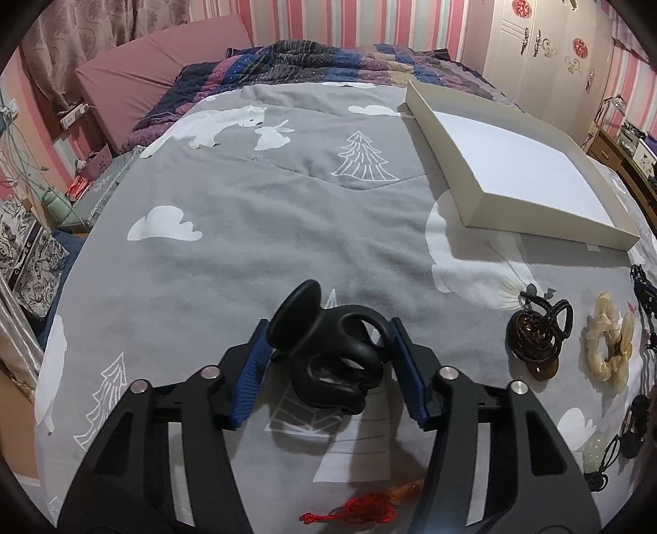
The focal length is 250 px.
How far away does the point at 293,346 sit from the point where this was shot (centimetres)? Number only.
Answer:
9
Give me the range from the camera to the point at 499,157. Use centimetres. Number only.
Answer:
23
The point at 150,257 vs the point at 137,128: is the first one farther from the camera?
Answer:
no
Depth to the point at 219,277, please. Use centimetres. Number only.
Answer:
14
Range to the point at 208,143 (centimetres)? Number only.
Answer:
23
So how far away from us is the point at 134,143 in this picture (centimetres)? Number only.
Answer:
83
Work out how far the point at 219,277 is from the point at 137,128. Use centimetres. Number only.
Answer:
133
